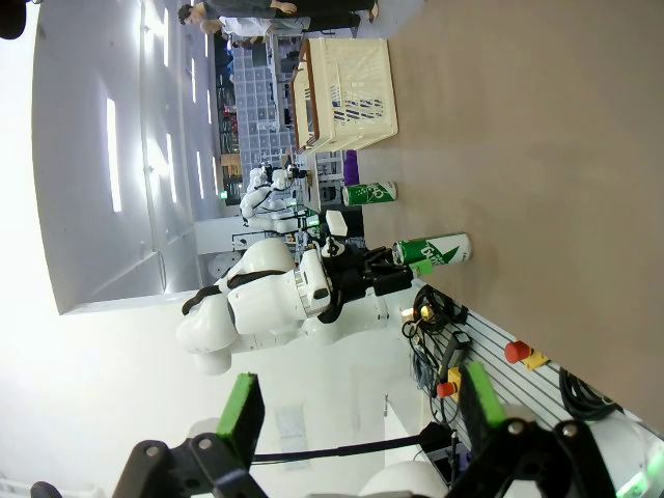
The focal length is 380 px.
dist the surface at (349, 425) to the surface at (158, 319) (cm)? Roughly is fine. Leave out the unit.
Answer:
138
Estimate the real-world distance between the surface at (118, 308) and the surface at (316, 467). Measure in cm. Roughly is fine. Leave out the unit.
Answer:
156
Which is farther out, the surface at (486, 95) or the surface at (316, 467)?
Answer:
surface at (316, 467)
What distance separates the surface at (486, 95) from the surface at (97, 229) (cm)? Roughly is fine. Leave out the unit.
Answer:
296
